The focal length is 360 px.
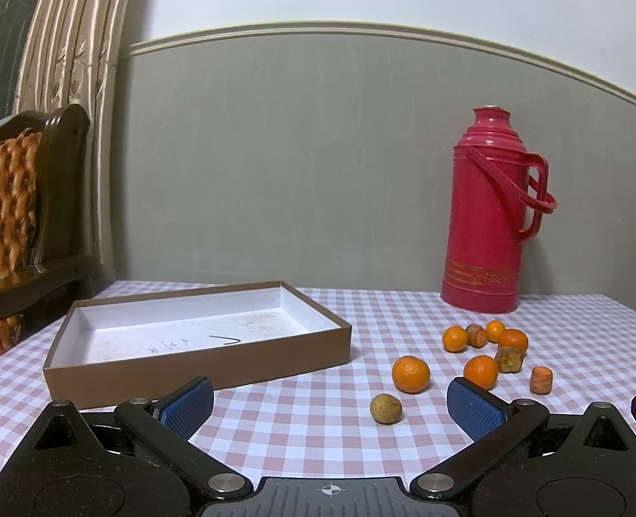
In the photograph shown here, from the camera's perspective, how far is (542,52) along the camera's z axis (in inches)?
24.68

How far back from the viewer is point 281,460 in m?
0.234

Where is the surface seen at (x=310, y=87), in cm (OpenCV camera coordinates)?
(-1.7, -34.9, 66.8)

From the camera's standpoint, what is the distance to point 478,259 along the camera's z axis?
0.568 meters

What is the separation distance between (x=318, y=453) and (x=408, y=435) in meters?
0.079

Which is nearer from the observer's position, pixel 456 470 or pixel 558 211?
pixel 456 470

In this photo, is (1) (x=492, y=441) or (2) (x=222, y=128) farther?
(2) (x=222, y=128)

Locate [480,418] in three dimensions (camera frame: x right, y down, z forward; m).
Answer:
(0.055, 0.053, 0.103)

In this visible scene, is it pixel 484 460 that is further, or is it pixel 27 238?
pixel 27 238

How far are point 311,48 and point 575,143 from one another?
2.074 ft

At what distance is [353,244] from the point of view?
71.9 cm

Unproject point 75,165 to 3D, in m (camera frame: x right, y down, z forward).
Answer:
(-0.522, -0.212, 0.619)

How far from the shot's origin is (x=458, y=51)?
0.634 meters

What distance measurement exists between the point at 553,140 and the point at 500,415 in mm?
802

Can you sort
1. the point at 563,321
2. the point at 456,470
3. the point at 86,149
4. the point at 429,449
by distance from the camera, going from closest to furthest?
the point at 456,470, the point at 429,449, the point at 563,321, the point at 86,149

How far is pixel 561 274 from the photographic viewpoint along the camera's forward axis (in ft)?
2.296

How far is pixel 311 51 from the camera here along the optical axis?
653mm

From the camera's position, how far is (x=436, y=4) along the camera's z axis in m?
0.630

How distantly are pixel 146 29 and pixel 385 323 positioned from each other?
87.1cm

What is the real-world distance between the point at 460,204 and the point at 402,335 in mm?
265

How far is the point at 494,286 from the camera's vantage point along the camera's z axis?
22.14 inches

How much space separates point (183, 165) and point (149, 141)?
0.353ft

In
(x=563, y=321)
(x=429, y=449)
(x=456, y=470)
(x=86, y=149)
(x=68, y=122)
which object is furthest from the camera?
(x=86, y=149)
